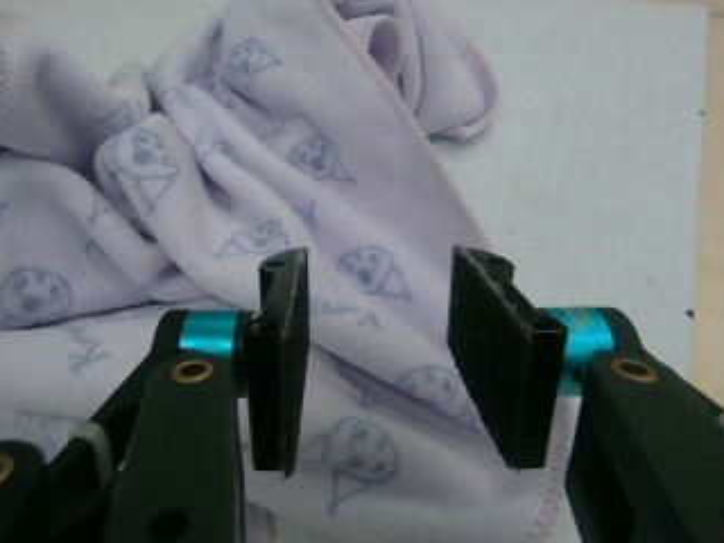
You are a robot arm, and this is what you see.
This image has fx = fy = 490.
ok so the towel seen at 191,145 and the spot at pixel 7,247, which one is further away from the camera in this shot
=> towel seen at 191,145
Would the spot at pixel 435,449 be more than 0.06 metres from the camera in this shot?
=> Yep
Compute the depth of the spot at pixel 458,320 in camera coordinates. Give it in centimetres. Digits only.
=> 10.0
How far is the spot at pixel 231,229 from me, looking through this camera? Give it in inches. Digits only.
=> 6.3
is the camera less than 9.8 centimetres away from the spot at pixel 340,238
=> Nope
